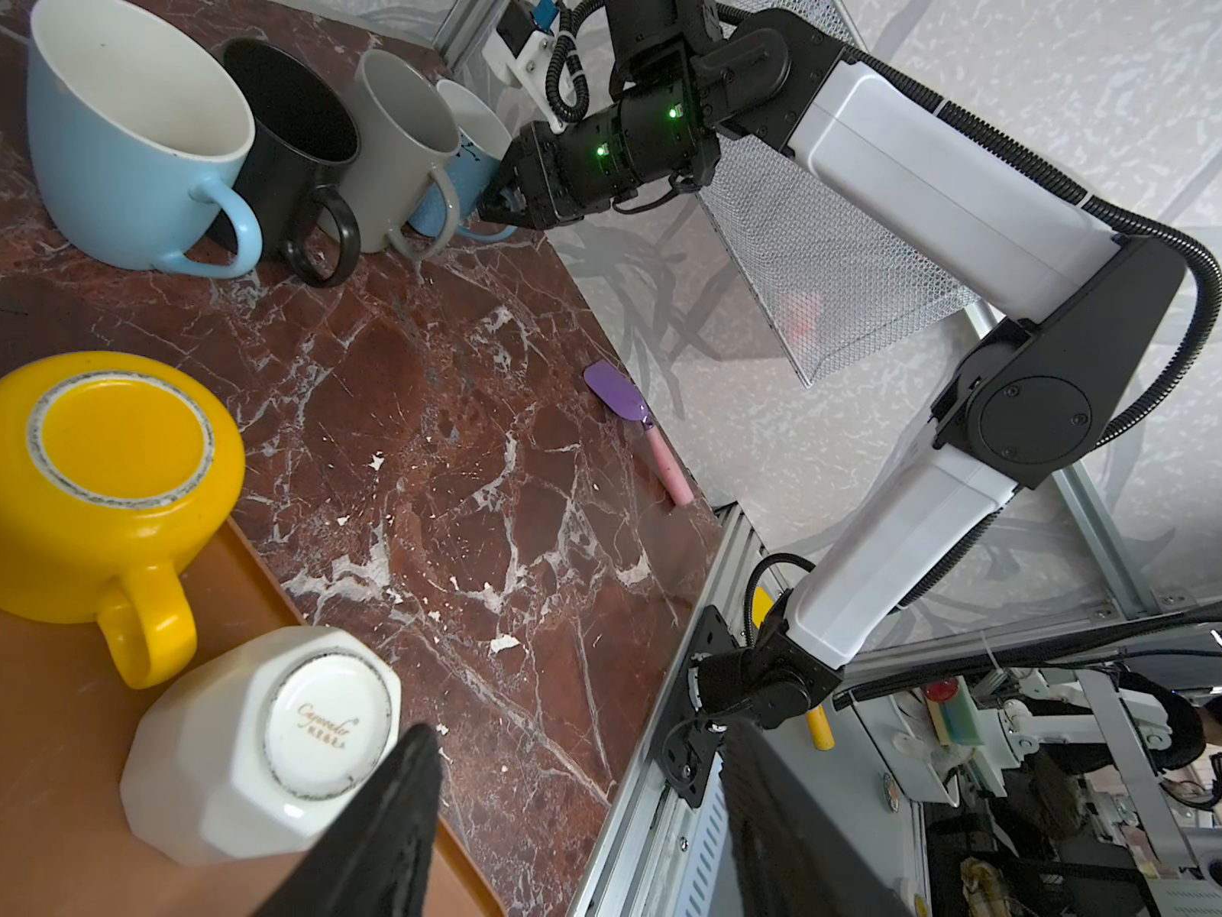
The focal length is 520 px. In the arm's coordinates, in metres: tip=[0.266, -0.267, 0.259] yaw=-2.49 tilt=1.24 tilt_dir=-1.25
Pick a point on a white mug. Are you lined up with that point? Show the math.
White mug: at (266, 733)
Spot straight below the gripper: (300, 807)
Error right in the picture ≈ -0.017 m
Error up in the picture ≈ 0.019 m
Picture right, in the arm's axes = (cos(yaw), sin(yaw)) = (cos(-2.49), sin(-2.49)) = (-0.795, -0.606)
Picture up, in the arm's axes = (-sin(yaw), cos(yaw)) = (0.606, -0.795)
Move = error right × picture right + error up × picture up = -0.017 × (-0.795, -0.606) + 0.019 × (0.606, -0.795) = (0.025, -0.005) m
New position = tip + move = (0.266, -0.267) + (0.025, -0.005) = (0.291, -0.272) m
Distance to move = √(0.025² + (-0.005)²) = 0.025 m
Lined up (within 0.02 m)? 0.025 ≥ 0.02, so no
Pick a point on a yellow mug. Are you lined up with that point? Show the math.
Yellow mug: at (98, 460)
Spot straight below the gripper: (300, 807)
Error right in the picture ≈ -0.094 m
Error up in the picture ≈ 0.092 m
Picture right, in the arm's axes = (cos(yaw), sin(yaw)) = (cos(-2.49), sin(-2.49)) = (-0.795, -0.606)
Picture up, in the arm's axes = (-sin(yaw), cos(yaw)) = (0.606, -0.795)
Move = error right × picture right + error up × picture up = -0.094 × (-0.795, -0.606) + 0.092 × (0.606, -0.795) = (0.130, -0.016) m
New position = tip + move = (0.266, -0.267) + (0.130, -0.016) = (0.396, -0.283) m
Distance to move = √(0.130² + (-0.016)²) = 0.131 m
Lined up (within 0.02 m)? 0.131 ≥ 0.02, so no
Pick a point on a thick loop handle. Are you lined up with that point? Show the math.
Thick loop handle: at (211, 189)
Spot straight below the gripper: (300, 807)
Error right in the picture ≈ -0.115 m
Error up in the picture ≈ 0.244 m
Picture right, in the arm's axes = (cos(yaw), sin(yaw)) = (cos(-2.49), sin(-2.49)) = (-0.795, -0.606)
Picture up, in the arm's axes = (-sin(yaw), cos(yaw)) = (0.606, -0.795)
Move = error right × picture right + error up × picture up = -0.115 × (-0.795, -0.606) + 0.244 × (0.606, -0.795) = (0.239, -0.124) m
New position = tip + move = (0.266, -0.267) + (0.239, -0.124) = (0.505, -0.391) m
Distance to move = √(0.239² + (-0.124)²) = 0.269 m
Lined up (within 0.02 m)? 0.269 ≥ 0.02, so no
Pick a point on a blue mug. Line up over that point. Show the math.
Blue mug: at (108, 170)
Spot straight below the gripper: (300, 807)
Error right in the picture ≈ -0.150 m
Error up in the picture ≈ 0.232 m
Picture right, in the arm's axes = (cos(yaw), sin(yaw)) = (cos(-2.49), sin(-2.49)) = (-0.795, -0.606)
Picture up, in the arm's axes = (-sin(yaw), cos(yaw)) = (0.606, -0.795)
Move = error right × picture right + error up × picture up = -0.150 × (-0.795, -0.606) + 0.232 × (0.606, -0.795) = (0.260, -0.094) m
New position = tip + move = (0.266, -0.267) + (0.260, -0.094) = (0.526, -0.361) m
Distance to move = √(0.260² + (-0.094)²) = 0.276 m
Lined up before the move (within 0.02 m)? 0.276 ≥ 0.02, so no
